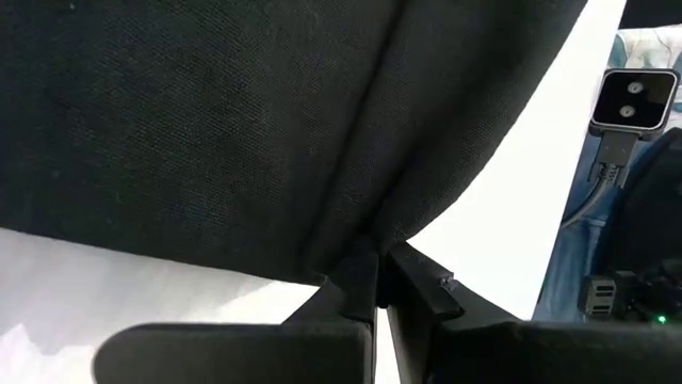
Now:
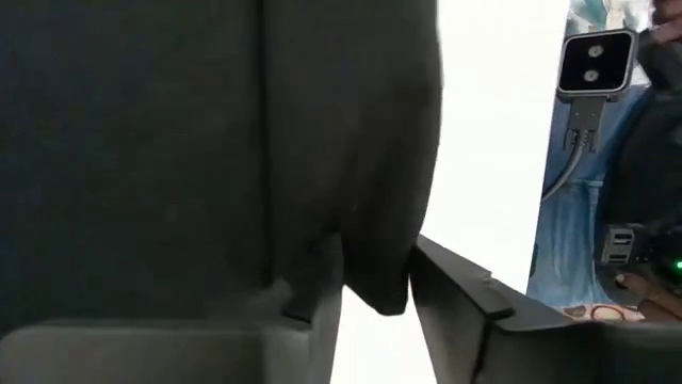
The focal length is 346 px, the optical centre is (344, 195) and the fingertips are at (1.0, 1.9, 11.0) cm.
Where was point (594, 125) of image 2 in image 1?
[623, 161]
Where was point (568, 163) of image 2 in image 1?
[591, 196]
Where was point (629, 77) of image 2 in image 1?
[666, 118]
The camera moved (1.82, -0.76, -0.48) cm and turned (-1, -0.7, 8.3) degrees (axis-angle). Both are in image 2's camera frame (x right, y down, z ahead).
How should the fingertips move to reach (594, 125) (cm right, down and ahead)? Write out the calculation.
Same point in image 1: (623, 161)
Lens distortion: small
With the camera's turn undone = (623, 161) rotated by (1, 0.7, -8.3) degrees = (622, 114)
Disparity in x = 622 - 594 = 28 px
Pixels from centre = 622 - 344 = 278 px
Depth = (focal length × move right - pixels from centre × move ahead) / disparity = (346 × 1.82 - 278 × (-0.48)) / 28 = (629.72 - (-133.44)) / 28 = 763.16 / 28 = 27.3 cm
Right of the camera ≈ 20.0 cm
Down from the camera ≈ -5.6 cm
From the fingertips = (right, down, depth) - fingertips = (20.0, -5.6, 27.3) - (1.0, 1.9, 11.0) = (19.0, -7.5, 16.3) cm
Is that point where the fingertips would close? no
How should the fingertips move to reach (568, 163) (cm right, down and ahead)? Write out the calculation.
Same point in image 1: (591, 196)
Lens distortion: small
With the camera's turn undone = (591, 196) rotated by (1, 0.7, -8.3) degrees = (595, 154)
Disparity in x = 595 - 568 = 27 px
Pixels from centre = 595 - 344 = 251 px
Depth = (focal length × move right - pixels from centre × move ahead) / disparity = (346 × 1.82 - 251 × (-0.48)) / 27 = (629.72 - (-120.48)) / 27 = 750.2 / 27 = 27.8 cm
Right of the camera ≈ 18.2 cm
Down from the camera ≈ -2.6 cm
From the fingertips = (right, down, depth) - fingertips = (18.2, -2.6, 27.8) - (1.0, 1.9, 11.0) = (17.2, -4.5, 16.8) cm
Is that point where the fingertips would close? no
